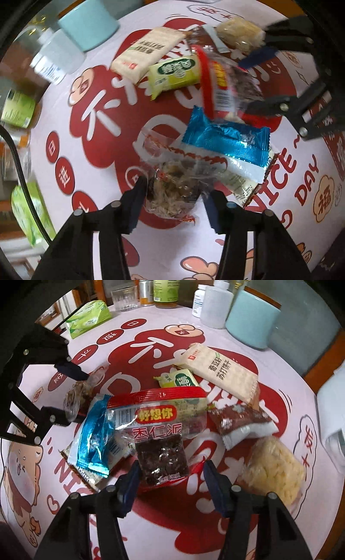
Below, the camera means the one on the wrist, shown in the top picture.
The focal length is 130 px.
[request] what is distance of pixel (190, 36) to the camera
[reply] The depth is 15.0 centimetres.
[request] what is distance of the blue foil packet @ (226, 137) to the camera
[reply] The depth is 9.7 centimetres.
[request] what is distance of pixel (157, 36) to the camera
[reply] The depth is 15.4 centimetres.
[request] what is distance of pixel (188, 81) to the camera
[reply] The depth is 13.2 centimetres.
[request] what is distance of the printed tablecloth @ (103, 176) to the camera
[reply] The depth is 14.2 centimetres.
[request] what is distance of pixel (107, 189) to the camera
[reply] The depth is 13.8 centimetres.
